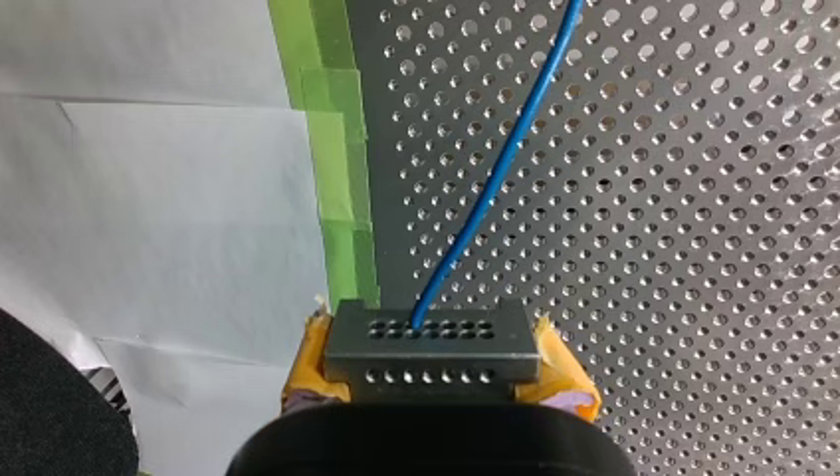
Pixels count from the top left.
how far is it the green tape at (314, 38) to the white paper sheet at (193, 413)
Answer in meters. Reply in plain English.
The straight-line distance between the green tape at (314, 38) and the white paper sheet at (193, 413) is 0.418m.
